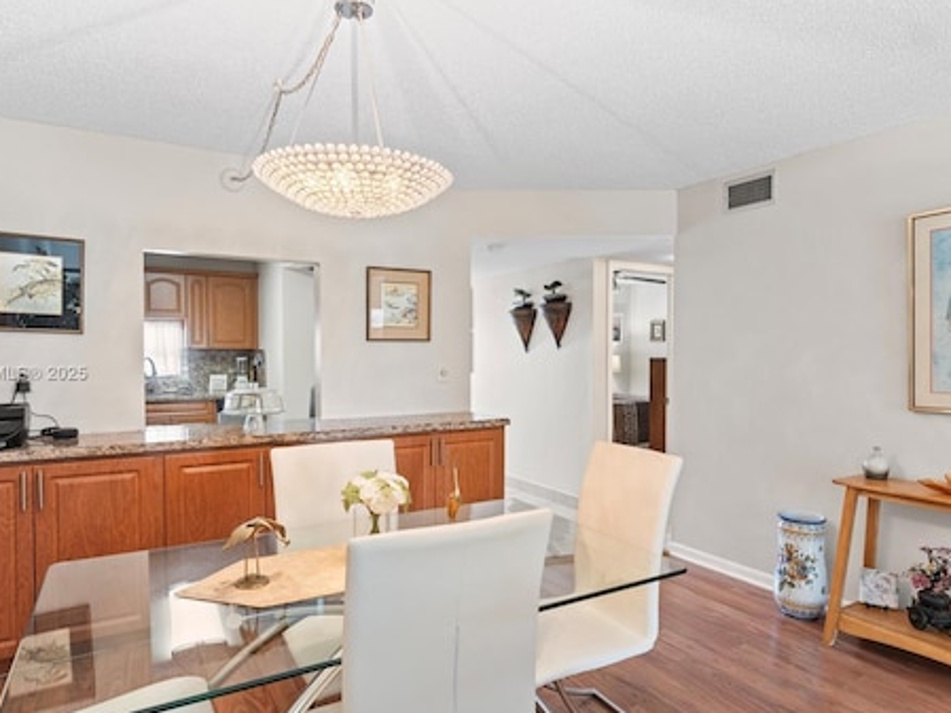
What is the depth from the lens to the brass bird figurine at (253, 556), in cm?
171.7
